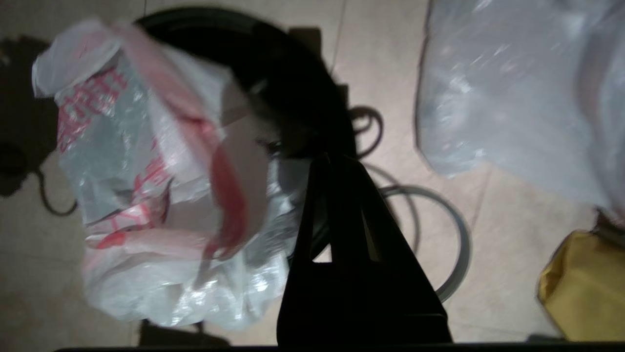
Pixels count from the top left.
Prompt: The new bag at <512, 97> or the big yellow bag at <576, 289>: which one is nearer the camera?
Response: new bag

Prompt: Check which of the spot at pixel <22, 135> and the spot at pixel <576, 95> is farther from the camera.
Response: spot at pixel <22, 135>

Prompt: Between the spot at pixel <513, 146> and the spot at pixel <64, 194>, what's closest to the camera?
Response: spot at pixel <513, 146>

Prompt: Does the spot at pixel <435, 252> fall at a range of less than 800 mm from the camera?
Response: yes

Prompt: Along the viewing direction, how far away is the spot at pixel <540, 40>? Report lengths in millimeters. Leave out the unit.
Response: 424

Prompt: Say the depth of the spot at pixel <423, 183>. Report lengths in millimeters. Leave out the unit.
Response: 527

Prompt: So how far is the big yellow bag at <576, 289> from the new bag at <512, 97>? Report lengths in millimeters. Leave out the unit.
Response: 342

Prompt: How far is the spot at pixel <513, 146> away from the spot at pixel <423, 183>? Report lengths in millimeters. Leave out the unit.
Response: 142

